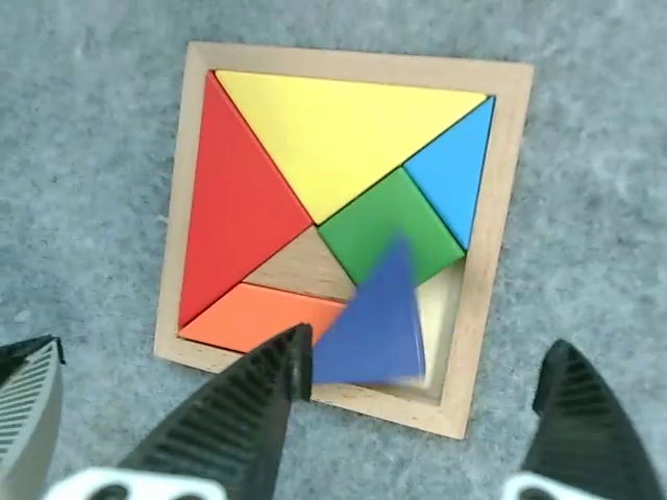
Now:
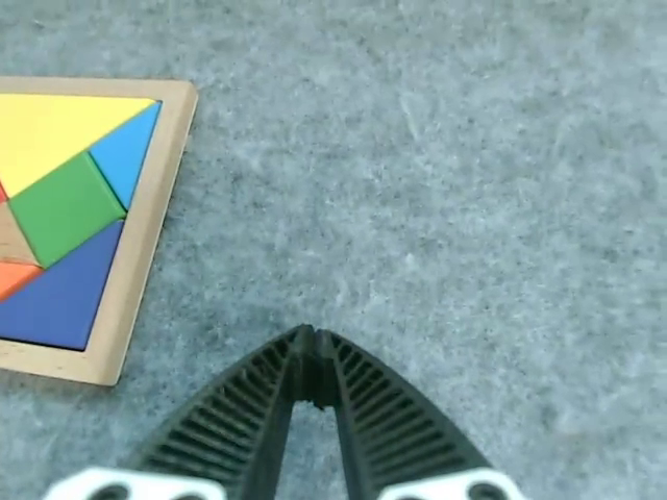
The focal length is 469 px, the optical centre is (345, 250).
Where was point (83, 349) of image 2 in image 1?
[438, 403]
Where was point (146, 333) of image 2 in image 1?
[490, 381]
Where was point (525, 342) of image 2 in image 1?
out of view
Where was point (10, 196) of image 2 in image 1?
[318, 222]
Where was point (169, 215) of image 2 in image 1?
[504, 246]
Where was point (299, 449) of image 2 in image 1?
out of view
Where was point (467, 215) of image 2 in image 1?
out of view
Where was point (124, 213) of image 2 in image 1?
[463, 252]
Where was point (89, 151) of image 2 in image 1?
[405, 166]
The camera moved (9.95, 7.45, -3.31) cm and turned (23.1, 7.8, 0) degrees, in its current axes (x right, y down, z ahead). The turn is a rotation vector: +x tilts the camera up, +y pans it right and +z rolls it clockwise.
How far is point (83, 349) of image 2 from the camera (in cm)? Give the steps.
In image 1: (438, 403)
Lens distortion: small
With the camera's turn undone = (438, 403) rotated by (-23.1, -7.8, 0) degrees = (387, 654)
Parallax in y = 654 - 349 = 305 px
Pixels from centre = 654 - 250 = 404 px
Depth = (focal length × move down - pixels from centre × move ahead) / parallax = (469 × 7.45 - 404 × (-3.31)) / 305 = (3494.05 - (-1337.24)) / 305 = 4831.29 / 305 = 15.8 cm
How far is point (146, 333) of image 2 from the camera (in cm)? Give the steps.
In image 1: (490, 381)
Lens distortion: small
With the camera's turn undone = (490, 381) rotated by (-23.1, -7.8, 0) degrees = (446, 615)
Parallax in x = 446 - 146 = 300 px
Pixels from centre = 446 - 345 = 101 px
Depth = (focal length × move right - pixels from centre × move ahead) / parallax = (469 × 9.95 - 101 × (-3.31)) / 300 = (4666.55 - (-334.31)) / 300 = 5000.86 / 300 = 16.7 cm
